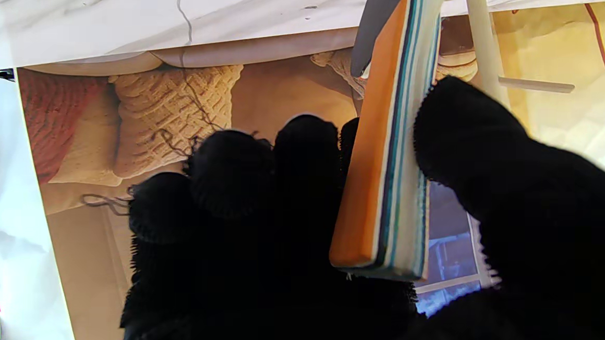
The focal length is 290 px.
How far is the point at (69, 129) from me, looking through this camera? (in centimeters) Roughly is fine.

49 cm

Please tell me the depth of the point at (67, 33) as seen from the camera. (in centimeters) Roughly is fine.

31 cm

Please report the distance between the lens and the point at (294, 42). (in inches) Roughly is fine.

20 in

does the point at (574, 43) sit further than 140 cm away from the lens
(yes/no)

no

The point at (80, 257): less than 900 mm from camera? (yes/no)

yes

